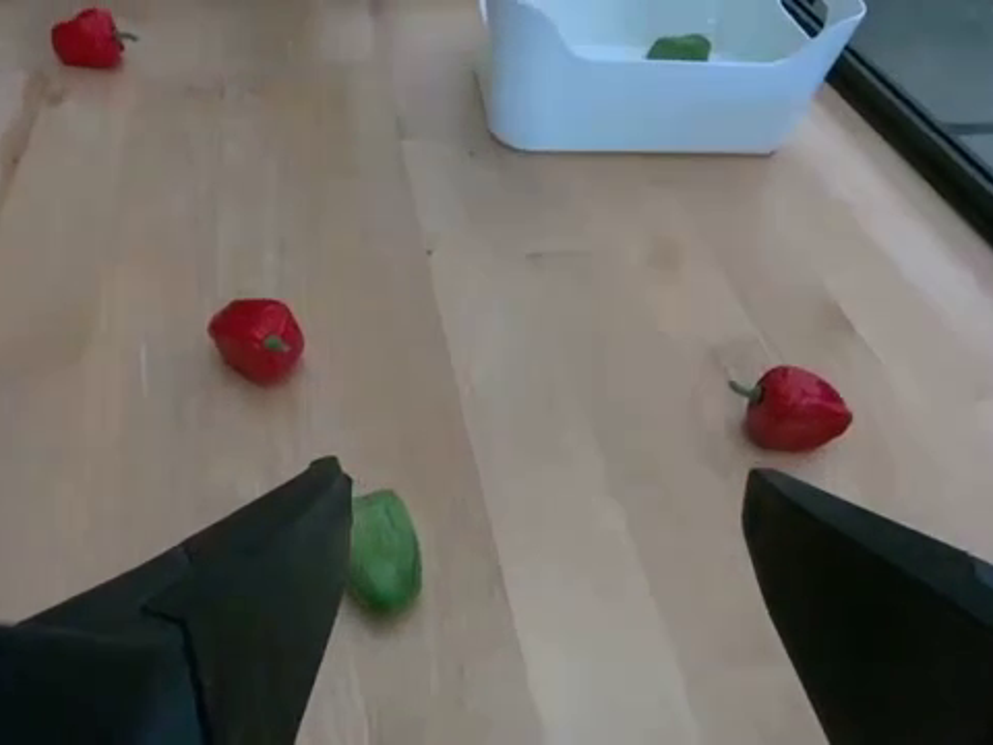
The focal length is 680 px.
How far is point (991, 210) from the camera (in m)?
0.355
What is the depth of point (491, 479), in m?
0.240
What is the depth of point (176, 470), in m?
0.230
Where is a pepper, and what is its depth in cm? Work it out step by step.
Position in the image: (797, 414)
Opposite edges: (745, 425), (837, 392)
Size in the image = sqrt((837 - 745)^2 + (425 - 392)^2) = 98 px
Physical size: about 3.4 cm
Distance = focal length * physical size / size in the image = 680 * 3.4 / 98 = 23.6 cm
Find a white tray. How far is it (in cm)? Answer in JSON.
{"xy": [578, 94], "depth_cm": 34.1}
